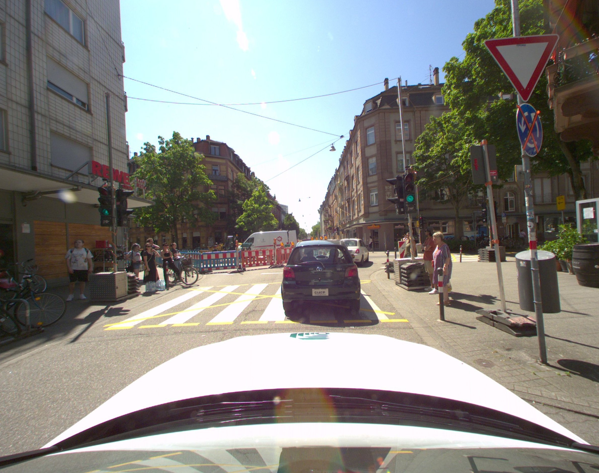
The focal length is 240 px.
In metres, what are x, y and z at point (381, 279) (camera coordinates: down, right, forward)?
(1.51, 2.95, 8.55)

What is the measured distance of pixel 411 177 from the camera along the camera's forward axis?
7211 mm

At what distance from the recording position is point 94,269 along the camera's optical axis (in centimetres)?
769

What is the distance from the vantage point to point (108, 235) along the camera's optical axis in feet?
39.7

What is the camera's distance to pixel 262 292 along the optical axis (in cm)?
711

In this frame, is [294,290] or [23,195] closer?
[294,290]

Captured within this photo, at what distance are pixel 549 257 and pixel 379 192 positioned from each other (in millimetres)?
20250

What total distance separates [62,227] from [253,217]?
24143 mm

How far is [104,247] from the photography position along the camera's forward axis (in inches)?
443

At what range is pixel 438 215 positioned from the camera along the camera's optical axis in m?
26.6

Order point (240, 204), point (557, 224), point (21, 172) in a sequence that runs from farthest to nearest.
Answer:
1. point (240, 204)
2. point (557, 224)
3. point (21, 172)

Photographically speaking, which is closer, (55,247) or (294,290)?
(294,290)

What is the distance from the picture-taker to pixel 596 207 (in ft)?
21.4

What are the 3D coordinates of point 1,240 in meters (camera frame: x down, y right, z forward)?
(0.13, -9.36, 7.94)

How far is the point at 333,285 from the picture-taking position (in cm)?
465

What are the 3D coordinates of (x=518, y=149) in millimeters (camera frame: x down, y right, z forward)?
(-1134, 2901, 3150)

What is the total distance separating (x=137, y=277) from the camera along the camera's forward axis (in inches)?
311

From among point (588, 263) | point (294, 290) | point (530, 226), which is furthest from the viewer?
point (530, 226)

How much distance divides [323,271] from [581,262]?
6107 mm

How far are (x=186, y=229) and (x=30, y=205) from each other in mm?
34141

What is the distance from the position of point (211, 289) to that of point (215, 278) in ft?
9.61

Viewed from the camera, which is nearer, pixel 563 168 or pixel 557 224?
pixel 557 224

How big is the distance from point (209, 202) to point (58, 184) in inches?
1107
